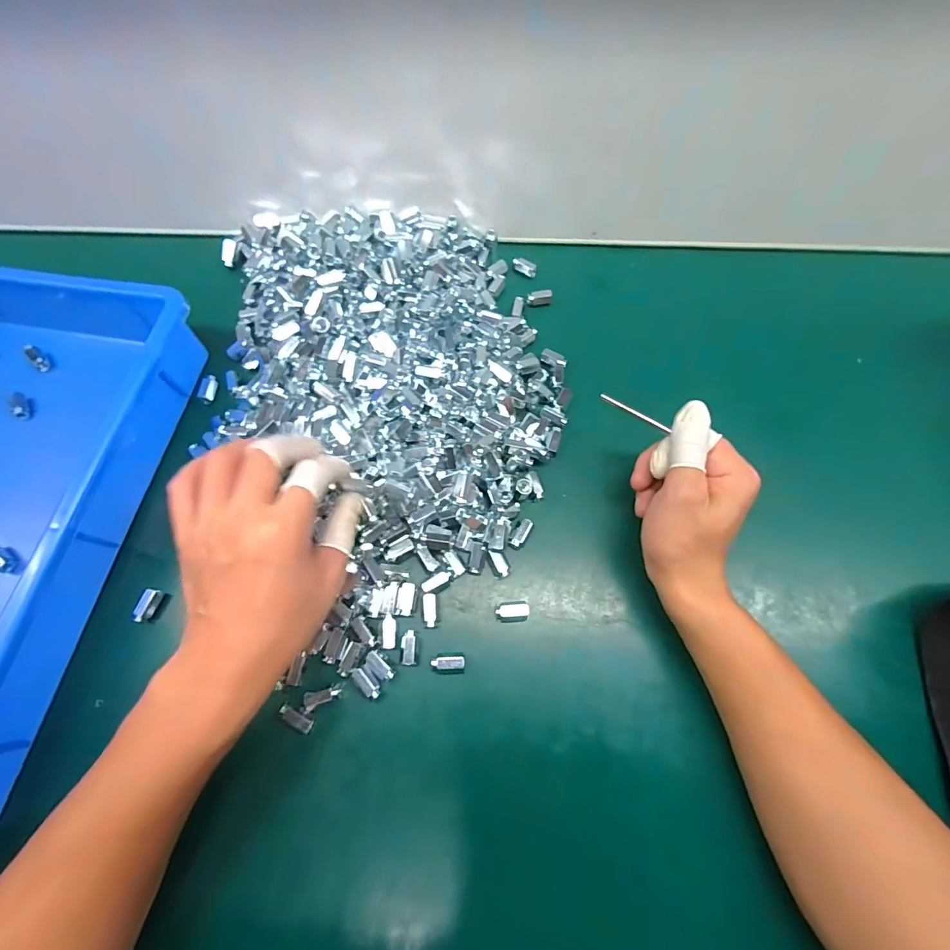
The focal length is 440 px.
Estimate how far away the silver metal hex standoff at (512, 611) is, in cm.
29.9
